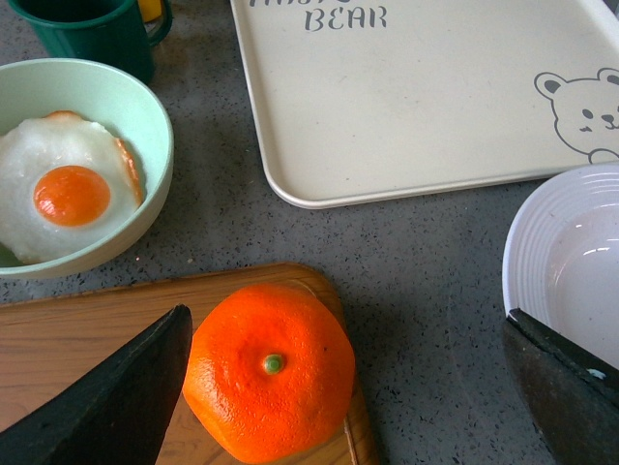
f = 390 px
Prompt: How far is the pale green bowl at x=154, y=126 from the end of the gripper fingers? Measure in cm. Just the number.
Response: 17.9

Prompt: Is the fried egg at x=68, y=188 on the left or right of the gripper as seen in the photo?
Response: left

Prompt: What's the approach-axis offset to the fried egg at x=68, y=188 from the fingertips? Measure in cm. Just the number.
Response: 12.3

